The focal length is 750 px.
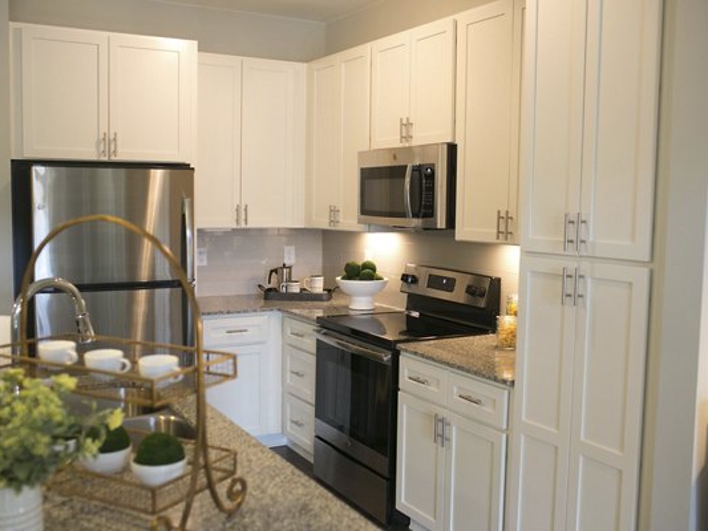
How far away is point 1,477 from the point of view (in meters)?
1.18

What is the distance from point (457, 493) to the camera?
3007 mm

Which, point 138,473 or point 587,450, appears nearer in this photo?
point 138,473

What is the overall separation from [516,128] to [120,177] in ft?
6.39

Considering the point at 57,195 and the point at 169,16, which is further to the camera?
the point at 169,16

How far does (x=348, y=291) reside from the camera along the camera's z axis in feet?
14.0

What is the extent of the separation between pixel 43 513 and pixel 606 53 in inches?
79.4

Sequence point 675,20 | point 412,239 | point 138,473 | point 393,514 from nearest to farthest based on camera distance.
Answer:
point 138,473
point 675,20
point 393,514
point 412,239

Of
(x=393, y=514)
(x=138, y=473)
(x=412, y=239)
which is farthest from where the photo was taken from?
(x=412, y=239)

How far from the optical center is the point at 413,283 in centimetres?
408

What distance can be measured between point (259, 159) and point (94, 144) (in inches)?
40.7

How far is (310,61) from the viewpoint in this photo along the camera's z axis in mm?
4867

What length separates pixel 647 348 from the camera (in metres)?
2.28

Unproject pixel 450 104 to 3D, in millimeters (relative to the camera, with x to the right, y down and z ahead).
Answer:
(447, -745, 3461)

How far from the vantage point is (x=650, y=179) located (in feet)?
7.34

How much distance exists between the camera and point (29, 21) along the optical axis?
4153 millimetres

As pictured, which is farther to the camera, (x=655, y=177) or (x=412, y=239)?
(x=412, y=239)

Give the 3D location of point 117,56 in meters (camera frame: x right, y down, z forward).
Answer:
(-1.26, -1.11, 3.96)

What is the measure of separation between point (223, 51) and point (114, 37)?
92cm

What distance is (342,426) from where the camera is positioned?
3.76 metres

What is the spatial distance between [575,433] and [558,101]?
111 centimetres

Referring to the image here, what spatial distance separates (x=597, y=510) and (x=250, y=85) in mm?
3158

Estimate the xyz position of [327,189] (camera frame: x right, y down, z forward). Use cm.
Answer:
(-16, -46, 453)
